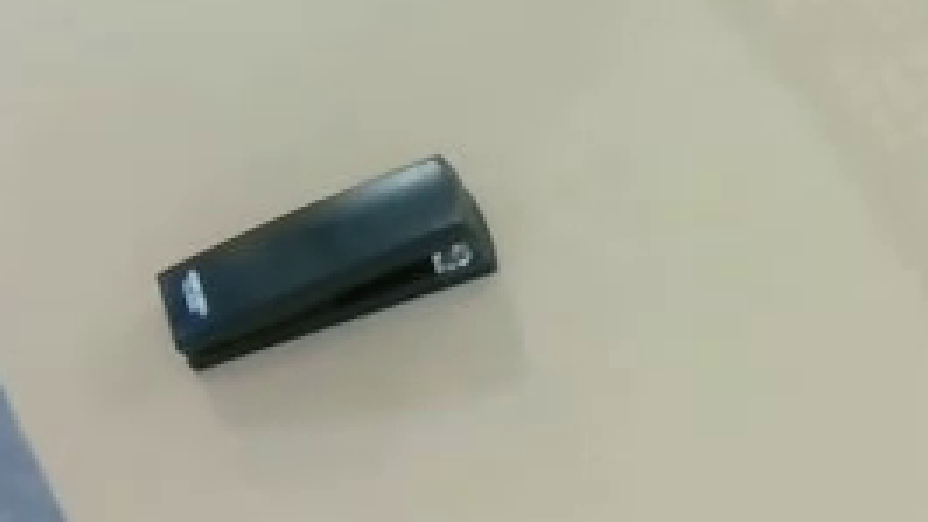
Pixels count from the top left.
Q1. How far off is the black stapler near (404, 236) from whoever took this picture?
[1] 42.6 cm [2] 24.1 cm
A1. [1] 42.6 cm

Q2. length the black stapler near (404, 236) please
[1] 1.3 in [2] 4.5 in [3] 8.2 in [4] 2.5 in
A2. [2] 4.5 in

